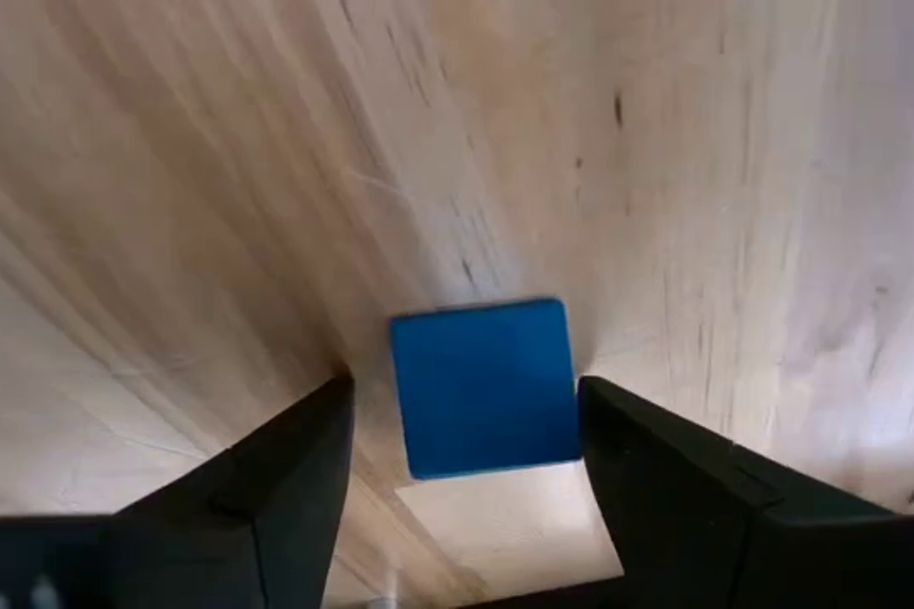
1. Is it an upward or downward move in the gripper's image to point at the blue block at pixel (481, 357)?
Up
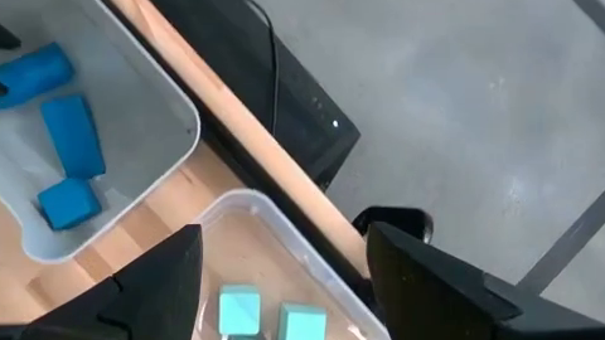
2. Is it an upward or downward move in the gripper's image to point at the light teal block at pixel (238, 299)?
Down
